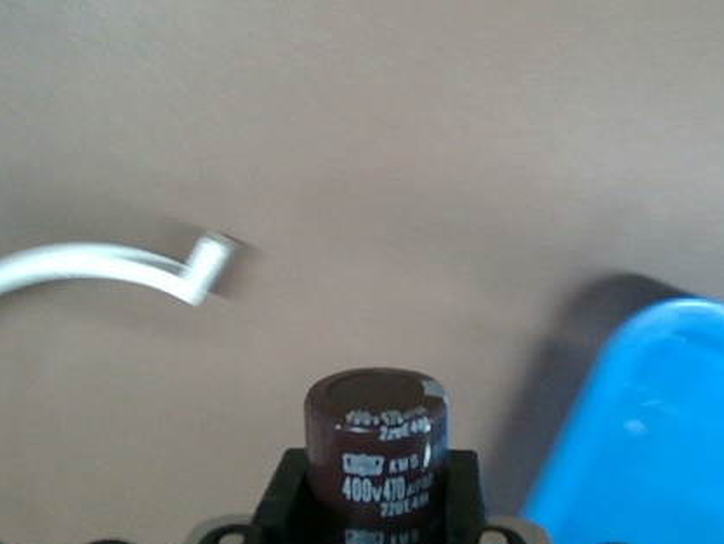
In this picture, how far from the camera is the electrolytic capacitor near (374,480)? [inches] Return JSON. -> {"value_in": 5.1}
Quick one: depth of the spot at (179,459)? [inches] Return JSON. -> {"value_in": 11.9}
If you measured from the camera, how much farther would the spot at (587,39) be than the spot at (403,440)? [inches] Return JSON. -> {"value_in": 5.3}
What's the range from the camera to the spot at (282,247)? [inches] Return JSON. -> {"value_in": 11.0}
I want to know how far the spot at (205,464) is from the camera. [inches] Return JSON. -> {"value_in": 11.9}
